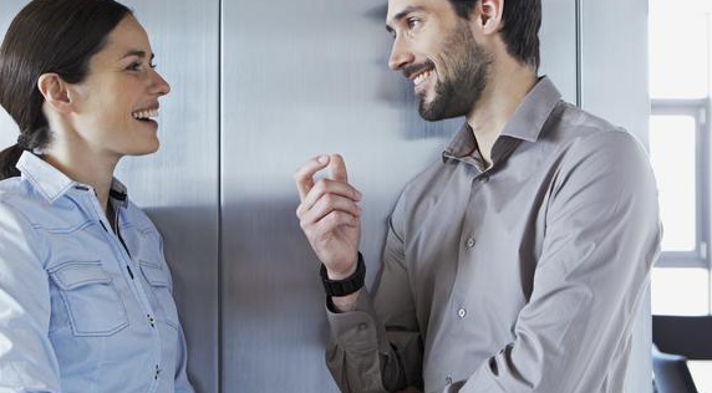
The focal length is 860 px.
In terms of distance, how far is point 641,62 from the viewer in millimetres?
1940

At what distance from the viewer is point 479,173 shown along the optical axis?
1642mm

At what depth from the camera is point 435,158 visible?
1.94 metres

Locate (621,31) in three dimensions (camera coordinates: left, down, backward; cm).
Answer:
(-60, -37, -194)

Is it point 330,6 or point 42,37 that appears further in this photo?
point 330,6

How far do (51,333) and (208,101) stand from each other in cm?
67

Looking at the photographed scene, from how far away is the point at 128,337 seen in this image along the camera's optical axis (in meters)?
1.48

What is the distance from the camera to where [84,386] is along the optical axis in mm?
1452

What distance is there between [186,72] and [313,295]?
567 mm

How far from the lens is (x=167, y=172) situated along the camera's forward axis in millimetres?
1903

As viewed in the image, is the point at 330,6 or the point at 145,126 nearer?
the point at 145,126

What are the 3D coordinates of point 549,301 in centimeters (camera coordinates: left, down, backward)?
(-31, 17, -139)

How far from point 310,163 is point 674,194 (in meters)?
5.16

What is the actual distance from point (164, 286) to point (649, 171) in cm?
96

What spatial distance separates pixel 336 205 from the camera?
1568 millimetres

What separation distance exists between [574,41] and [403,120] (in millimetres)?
429

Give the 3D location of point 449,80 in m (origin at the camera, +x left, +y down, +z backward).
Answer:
(-0.18, -0.22, -1.63)

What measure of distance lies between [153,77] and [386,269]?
62 centimetres

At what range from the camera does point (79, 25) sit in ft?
5.09

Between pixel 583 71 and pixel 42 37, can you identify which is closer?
pixel 42 37

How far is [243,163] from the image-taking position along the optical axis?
1.91m
